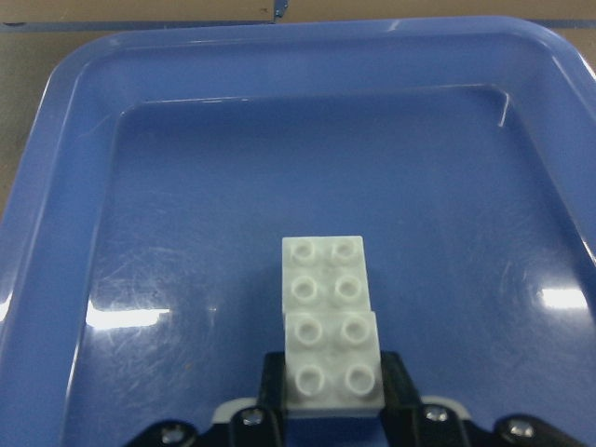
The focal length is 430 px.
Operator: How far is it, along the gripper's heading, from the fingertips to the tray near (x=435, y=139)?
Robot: 3.1 inches
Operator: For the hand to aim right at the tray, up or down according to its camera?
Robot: up
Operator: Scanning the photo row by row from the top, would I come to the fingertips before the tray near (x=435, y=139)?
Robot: no
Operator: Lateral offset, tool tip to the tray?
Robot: 2.3 inches right
